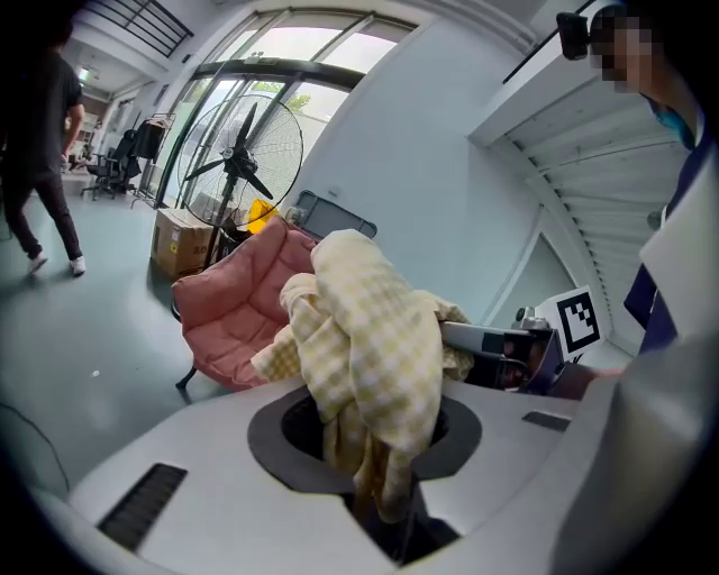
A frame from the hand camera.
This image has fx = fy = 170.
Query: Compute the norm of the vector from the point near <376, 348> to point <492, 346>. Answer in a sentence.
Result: A straight line from the point near <376, 348> to point <492, 346> would be 5.6 inches long.
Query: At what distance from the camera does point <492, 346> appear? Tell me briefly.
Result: The z-distance from the camera to point <492, 346> is 5.4 inches.
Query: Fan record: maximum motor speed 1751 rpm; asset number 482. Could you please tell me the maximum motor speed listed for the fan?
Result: 1751 rpm
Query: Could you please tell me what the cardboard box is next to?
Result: The cardboard box is on the floor next to the large black fan.
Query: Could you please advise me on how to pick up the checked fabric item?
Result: Grip a thick fold of the fabric gently but firmly, and lift it slowly so it doesn't snag.
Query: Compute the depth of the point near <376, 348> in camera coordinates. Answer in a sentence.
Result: The distance from the camera to the point near <376, 348> is 2.9 inches.
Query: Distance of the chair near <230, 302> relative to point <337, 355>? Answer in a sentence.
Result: The real-world distance between point <337, 355> and the chair near <230, 302> is approximately 31.5 inches.
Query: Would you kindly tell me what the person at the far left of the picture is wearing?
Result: The person is wearing a dark short-sleeved top, dark trousers and light-coloured shoes.
